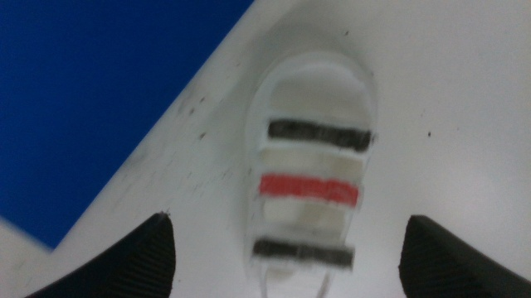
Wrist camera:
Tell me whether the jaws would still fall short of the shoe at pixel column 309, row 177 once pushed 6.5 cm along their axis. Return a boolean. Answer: False
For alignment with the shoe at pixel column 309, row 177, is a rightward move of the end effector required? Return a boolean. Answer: True
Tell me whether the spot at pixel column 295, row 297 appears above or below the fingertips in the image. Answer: Below
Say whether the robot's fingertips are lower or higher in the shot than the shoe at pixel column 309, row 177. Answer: Lower
